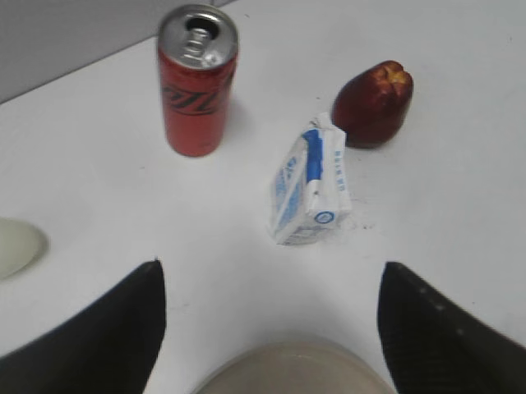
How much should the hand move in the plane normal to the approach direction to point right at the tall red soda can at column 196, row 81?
Move the gripper 5.2 cm left and 4.2 cm up.
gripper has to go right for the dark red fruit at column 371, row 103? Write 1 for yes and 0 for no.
1
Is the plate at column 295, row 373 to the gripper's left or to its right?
Should be right.
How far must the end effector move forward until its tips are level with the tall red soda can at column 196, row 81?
About 18.7 cm, forward only.
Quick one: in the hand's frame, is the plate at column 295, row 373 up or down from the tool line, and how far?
The up/down move of the end effector in its own frame that lines it up with the plate at column 295, row 373 is 17.5 cm down.
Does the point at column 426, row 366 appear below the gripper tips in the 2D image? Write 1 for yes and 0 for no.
1.
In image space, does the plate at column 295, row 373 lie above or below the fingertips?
In the image, the plate at column 295, row 373 is below the fingertips.
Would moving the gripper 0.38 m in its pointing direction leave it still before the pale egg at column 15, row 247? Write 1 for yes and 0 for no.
0
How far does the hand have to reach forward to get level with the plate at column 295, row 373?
It's 14.4 cm.
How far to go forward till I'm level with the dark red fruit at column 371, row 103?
About 27.8 cm, forward only.
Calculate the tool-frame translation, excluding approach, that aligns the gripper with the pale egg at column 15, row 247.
The alignment correction needed for the pale egg at column 15, row 247 in the gripper frame is 20.5 cm left and 8.9 cm down.
